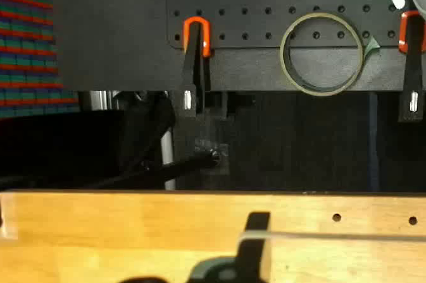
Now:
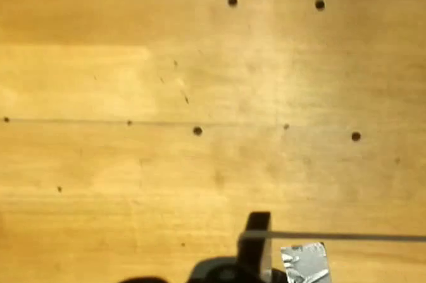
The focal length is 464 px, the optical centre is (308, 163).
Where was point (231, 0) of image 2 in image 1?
[336, 217]
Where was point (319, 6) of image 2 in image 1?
[412, 221]
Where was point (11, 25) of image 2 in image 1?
[155, 235]
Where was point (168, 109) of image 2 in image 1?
out of view
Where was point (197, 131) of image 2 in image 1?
out of view
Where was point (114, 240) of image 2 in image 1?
out of view
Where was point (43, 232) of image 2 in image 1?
out of view
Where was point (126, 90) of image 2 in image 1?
out of view
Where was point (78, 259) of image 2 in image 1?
out of view
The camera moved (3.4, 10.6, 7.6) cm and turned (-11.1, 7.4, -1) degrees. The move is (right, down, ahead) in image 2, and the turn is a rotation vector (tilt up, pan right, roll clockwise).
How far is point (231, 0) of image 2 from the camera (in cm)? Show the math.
Same point in image 1: (336, 217)
Lens distortion: small
Corrected for the turn = (336, 217) rotated by (11.1, -7.4, 1) degrees = (276, 127)
Shift in y = 127 - 0 = 127 px
Pixels from centre = 127 - 163 = -36 px
Depth = (focal length × move down - pixels from centre × move ahead) / shift = (464 × 10.6 - (-36) × 7.6) / 127 = (4918.4 - (-273.6)) / 127 = 5192 / 127 = 40.9 cm
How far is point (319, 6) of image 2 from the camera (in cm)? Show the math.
Same point in image 1: (412, 221)
Lens distortion: small
Corrected for the turn = (412, 221) rotated by (11.1, -7.4, 1) degrees = (350, 132)
Shift in y = 132 - 6 = 126 px
Pixels from centre = 132 - 163 = -31 px
Depth = (focal length × move down - pixels from centre × move ahead) / shift = (464 × 10.6 - (-31) × 7.6) / 126 = (4918.4 - (-235.6)) / 126 = 5154 / 126 = 40.9 cm
